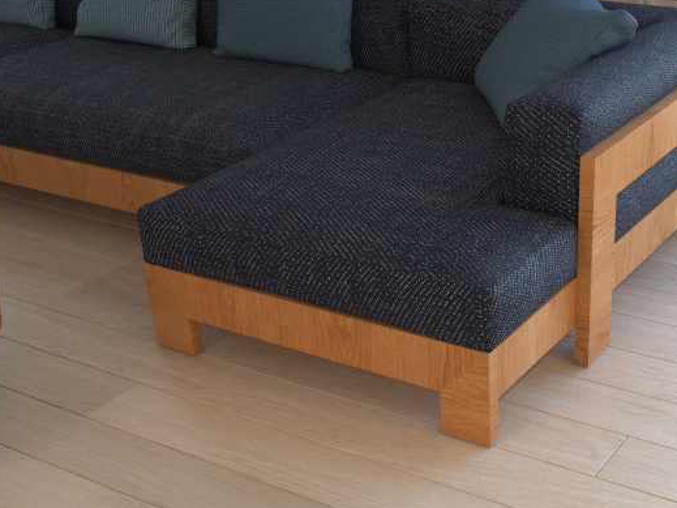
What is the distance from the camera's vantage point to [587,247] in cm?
260

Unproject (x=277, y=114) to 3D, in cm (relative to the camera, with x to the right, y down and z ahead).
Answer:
(-17, -40, 337)

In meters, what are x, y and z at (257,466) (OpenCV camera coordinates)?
(-0.18, 0.46, 2.46)

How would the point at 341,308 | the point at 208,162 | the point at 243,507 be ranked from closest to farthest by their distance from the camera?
the point at 243,507 → the point at 341,308 → the point at 208,162

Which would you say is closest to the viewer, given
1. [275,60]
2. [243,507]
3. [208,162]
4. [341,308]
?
[243,507]

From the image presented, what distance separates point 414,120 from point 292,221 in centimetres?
68

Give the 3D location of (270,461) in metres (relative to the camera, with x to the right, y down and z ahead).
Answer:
(-0.15, 0.45, 2.48)

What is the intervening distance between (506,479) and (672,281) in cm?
105

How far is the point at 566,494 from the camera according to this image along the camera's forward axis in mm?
2272

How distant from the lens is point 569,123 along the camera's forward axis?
8.26 feet

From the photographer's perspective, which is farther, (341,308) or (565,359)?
(565,359)

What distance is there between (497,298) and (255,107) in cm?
131

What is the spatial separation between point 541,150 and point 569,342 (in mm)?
551

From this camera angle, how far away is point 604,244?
8.70 ft

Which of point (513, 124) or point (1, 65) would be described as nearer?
point (513, 124)

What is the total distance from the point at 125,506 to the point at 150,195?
1324mm

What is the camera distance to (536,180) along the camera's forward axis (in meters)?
2.60

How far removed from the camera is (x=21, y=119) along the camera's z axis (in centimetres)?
370

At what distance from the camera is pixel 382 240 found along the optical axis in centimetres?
251

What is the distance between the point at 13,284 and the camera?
3433 mm

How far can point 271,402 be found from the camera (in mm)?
2701

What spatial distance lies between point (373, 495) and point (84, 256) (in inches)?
62.3

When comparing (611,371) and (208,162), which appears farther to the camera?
(208,162)
